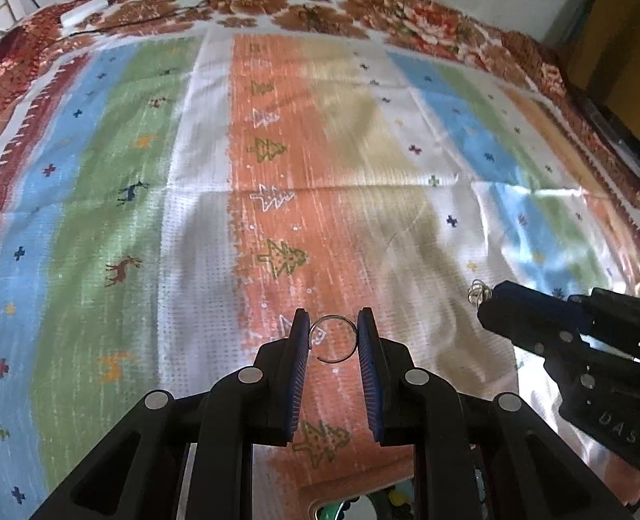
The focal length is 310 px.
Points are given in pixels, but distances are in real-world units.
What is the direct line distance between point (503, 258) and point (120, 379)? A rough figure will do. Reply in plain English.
Best guess: 0.39 meters.
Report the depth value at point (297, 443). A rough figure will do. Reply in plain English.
About 0.19 meters from the camera.
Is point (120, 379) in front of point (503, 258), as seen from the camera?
Yes.
